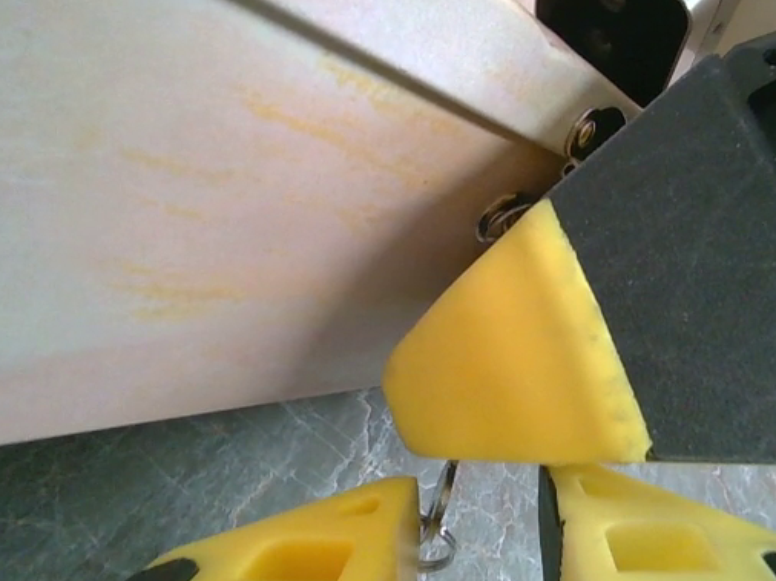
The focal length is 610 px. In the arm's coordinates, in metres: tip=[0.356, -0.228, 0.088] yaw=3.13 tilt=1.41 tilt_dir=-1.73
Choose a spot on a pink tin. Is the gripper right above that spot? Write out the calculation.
Pink tin: pixel (220, 203)
Where the gripper would land: (478, 488)
Error right in the image ≈ -0.054 m
Error up in the image ≈ 0.002 m
Image right, in the arm's axes = (cos(yaw), sin(yaw)) = (cos(3.13), sin(3.13)) = (-1.000, 0.012)
Image up, in the arm's axes = (-sin(yaw), cos(yaw)) = (-0.012, -1.000)
Move = error right * image right + error up * image up = -0.054 * (-1.000, 0.012) + 0.002 * (-0.012, -1.000) = (0.054, -0.003) m
Goal = tip + move = (0.356, -0.228) + (0.054, -0.003) = (0.410, -0.231) m
Length of the move = sqrt(0.054^2 + (-0.003)^2) = 0.054 m
Lined up (within 0.02 m)? 0.054 >= 0.02, so no
